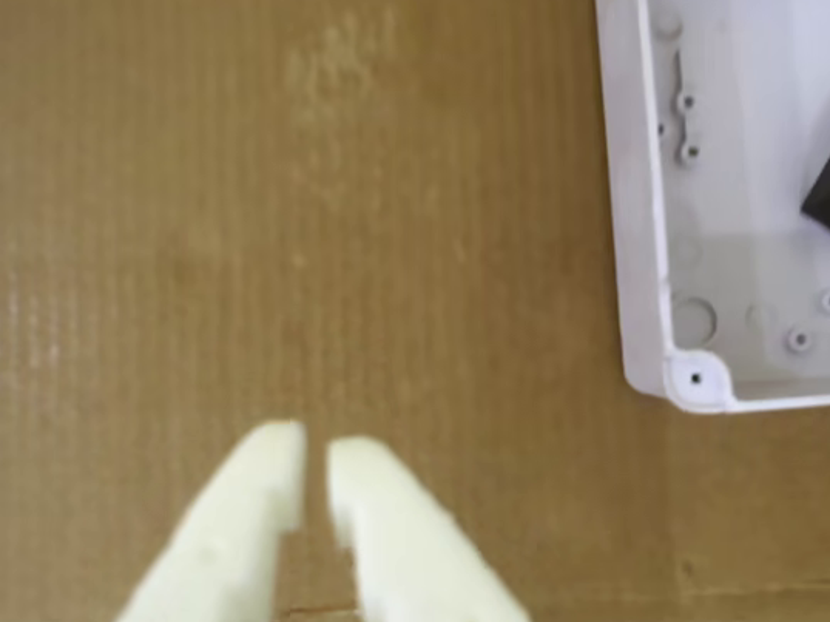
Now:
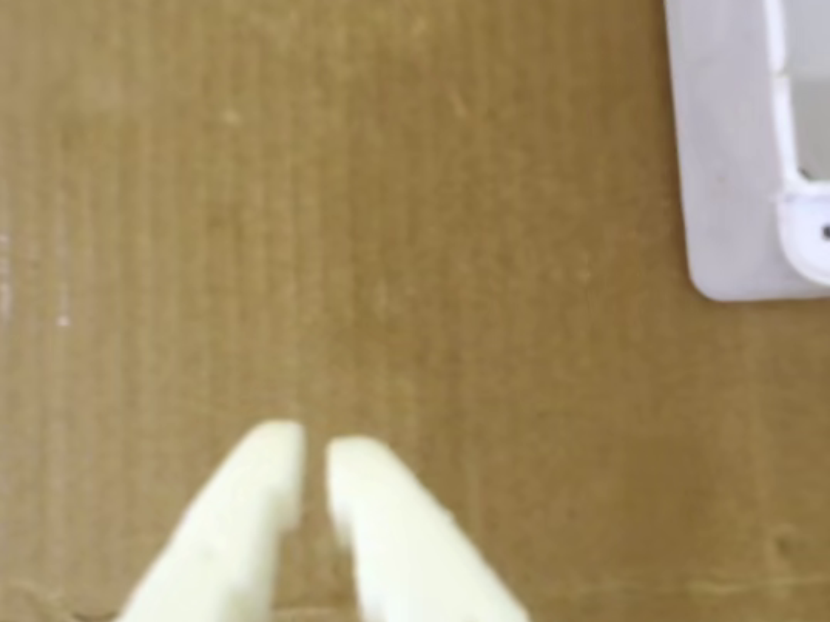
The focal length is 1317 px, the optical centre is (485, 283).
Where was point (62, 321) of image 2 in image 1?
[177, 409]
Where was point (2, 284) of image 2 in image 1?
[132, 380]
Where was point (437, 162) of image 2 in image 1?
[445, 293]
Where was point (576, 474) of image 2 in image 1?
[543, 518]
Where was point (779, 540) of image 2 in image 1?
[685, 564]
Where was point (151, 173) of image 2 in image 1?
[241, 301]
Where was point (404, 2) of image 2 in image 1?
[422, 175]
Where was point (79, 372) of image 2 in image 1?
[192, 445]
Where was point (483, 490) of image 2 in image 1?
[478, 529]
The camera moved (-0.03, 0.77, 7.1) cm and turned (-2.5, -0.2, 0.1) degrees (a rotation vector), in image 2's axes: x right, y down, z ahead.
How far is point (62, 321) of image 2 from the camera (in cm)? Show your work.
Match in image 1: (177, 409)
Lens distortion: small
With the camera's turn undone = (177, 409) rotated by (2.5, 0.2, -0.1) degrees = (183, 352)
Shift in x = 183 - 62 = 121 px
Pixels from centre = 183 - 485 = -302 px
Depth = (focal length * move right - pixels from centre * move ahead) / shift = (1317 * (-0.03) - (-302) * 7.1) / 121 = (-39.51 - (-2144.2)) / 121 = 2104.69 / 121 = 17.4 cm
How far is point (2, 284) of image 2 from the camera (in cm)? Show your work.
Match in image 1: (132, 380)
Lens distortion: small
With the camera's turn undone = (132, 380) rotated by (2.5, 0.2, -0.1) degrees = (138, 323)
Shift in x = 138 - 2 = 136 px
Pixels from centre = 138 - 485 = -347 px
Depth = (focal length * move right - pixels from centre * move ahead) / shift = (1317 * (-0.03) - (-347) * 7.1) / 136 = (-39.51 - (-2463.7)) / 136 = 2424.19 / 136 = 17.8 cm
